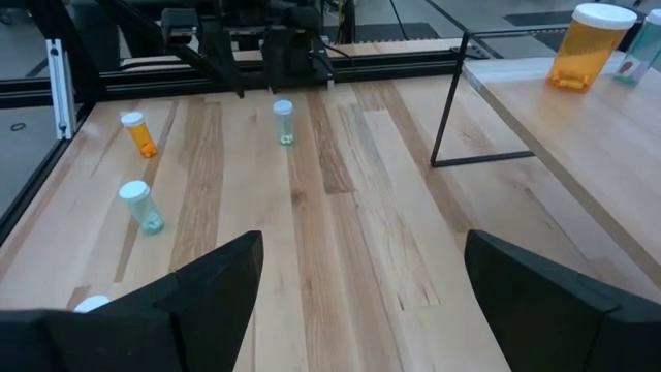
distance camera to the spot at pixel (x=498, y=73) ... 0.34 m
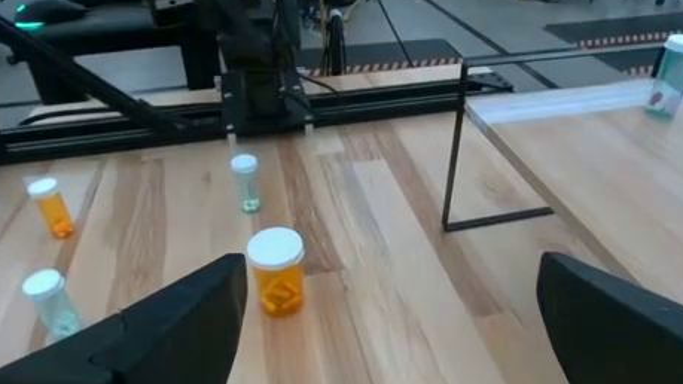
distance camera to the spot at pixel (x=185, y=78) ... 1.09 m
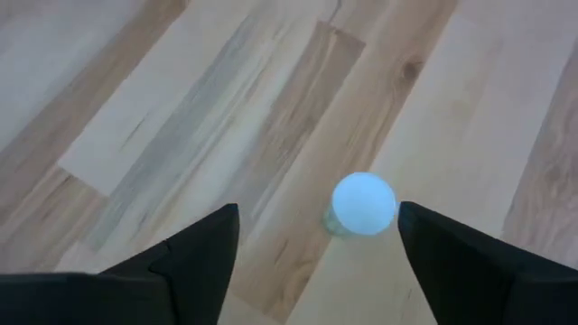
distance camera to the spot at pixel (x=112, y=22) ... 0.21 m
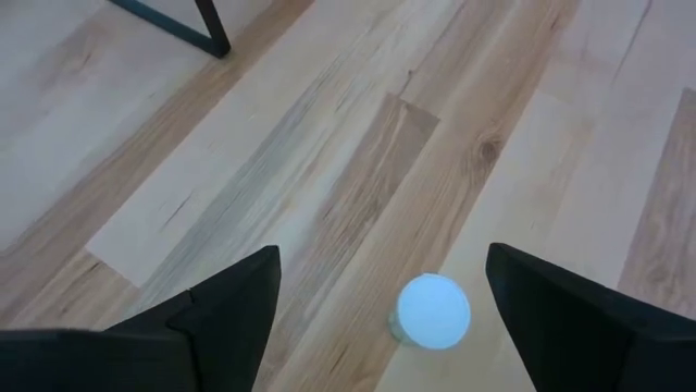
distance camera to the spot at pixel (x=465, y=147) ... 0.22 m
